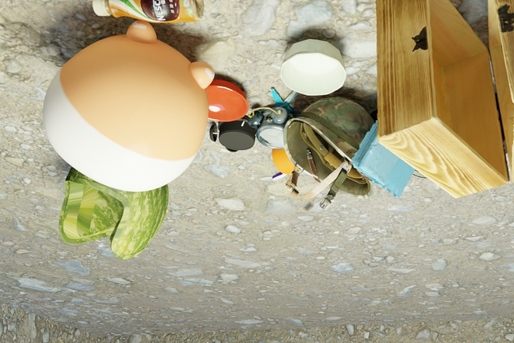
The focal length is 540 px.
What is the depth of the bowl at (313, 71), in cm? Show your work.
Edges: (280, 72), (346, 72)
Actual size ~ 11.7 cm
Size in the image = 346 - 280 = 66 px
Distance = focal length * actual size / size in the image = 540 * 11.7 / 66 = 95.7 cm
